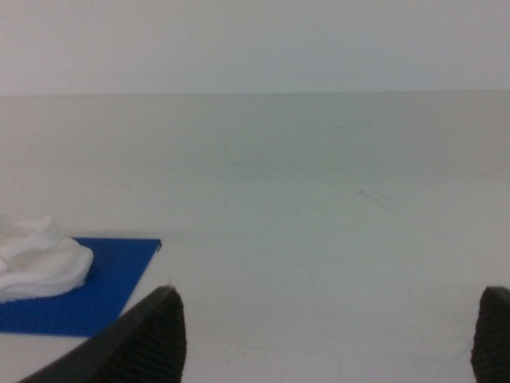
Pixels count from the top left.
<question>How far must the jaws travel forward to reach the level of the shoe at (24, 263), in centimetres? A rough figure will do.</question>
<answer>21 centimetres forward.</answer>
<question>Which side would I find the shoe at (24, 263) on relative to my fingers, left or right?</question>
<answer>Left, judging by the image.</answer>
